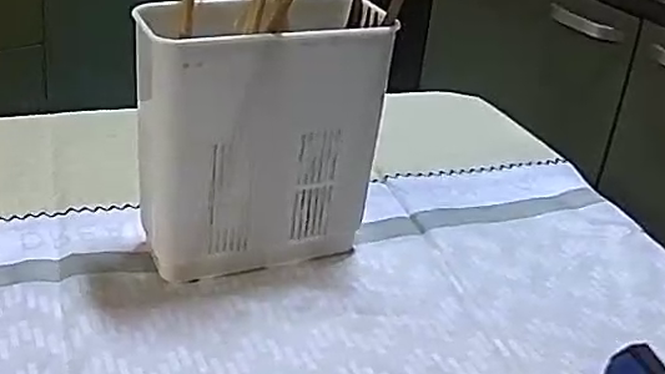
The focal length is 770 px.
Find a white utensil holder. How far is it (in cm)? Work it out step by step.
Pixel: (258, 135)
Opposite edges: (139, 142), (377, 134)
Size in pixels = √((377 − 139)² + (142 − 134)²) = 238 px
Actual size ≈ 14.0 cm
Distance = focal length × actual size ÷ size in pixels = 770 × 14.0 ÷ 238 = 45.3 cm
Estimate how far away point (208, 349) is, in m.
0.41
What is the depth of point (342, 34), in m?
0.41
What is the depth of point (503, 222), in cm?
54.2
